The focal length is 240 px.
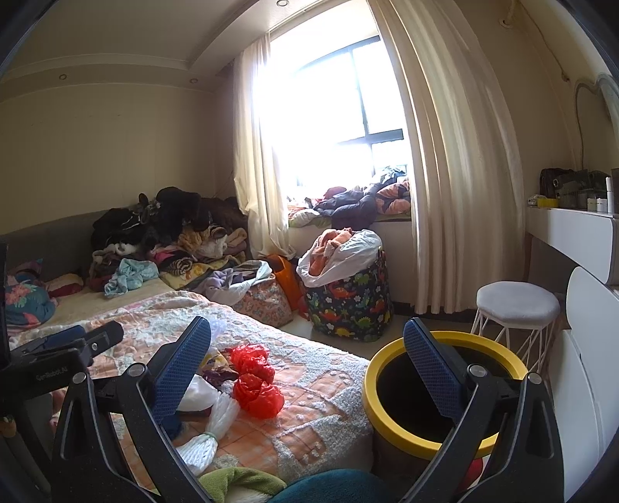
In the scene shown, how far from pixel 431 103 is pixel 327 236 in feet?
3.273

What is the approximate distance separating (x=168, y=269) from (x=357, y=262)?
1.346 metres

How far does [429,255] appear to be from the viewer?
3.847 feet

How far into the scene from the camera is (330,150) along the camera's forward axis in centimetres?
238.8

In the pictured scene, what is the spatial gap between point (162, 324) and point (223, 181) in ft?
7.376

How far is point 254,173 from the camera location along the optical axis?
1911mm

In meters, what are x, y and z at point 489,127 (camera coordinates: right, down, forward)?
(0.931, -0.652, 0.818)

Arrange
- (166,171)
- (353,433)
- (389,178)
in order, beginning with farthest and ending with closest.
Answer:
1. (166,171)
2. (389,178)
3. (353,433)

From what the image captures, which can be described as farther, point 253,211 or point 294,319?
point 253,211

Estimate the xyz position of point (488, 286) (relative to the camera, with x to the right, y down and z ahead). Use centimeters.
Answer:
(69.5, 12.6, 71.5)

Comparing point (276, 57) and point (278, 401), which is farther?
point (276, 57)

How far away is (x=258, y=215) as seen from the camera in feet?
6.417

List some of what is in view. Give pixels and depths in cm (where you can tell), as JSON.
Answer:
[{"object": "dinosaur-print hamper", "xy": [348, 302], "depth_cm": 122.2}, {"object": "white stool", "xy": [517, 310]}, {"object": "yellow-rimmed black bin", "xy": [403, 394], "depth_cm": 35.3}, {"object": "white desk", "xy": [573, 232]}, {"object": "red plastic bag", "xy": [253, 381], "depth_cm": 28.5}]

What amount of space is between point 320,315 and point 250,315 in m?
0.453

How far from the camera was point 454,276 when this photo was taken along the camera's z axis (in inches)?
44.55

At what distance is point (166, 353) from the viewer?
82 mm

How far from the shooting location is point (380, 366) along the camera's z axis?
32.1cm

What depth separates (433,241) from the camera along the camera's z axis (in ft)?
3.764
